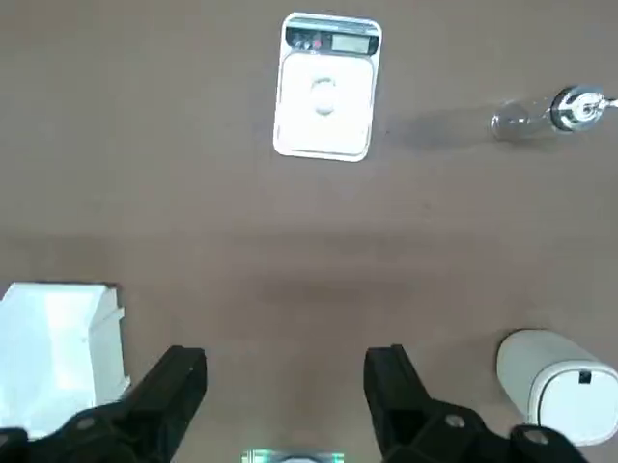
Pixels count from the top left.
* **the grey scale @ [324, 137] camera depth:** 0.572m
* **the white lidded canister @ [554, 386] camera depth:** 0.531m
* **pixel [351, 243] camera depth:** 0.635m
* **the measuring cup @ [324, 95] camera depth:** 0.560m
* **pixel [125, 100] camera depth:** 0.594m
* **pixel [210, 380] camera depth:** 0.692m
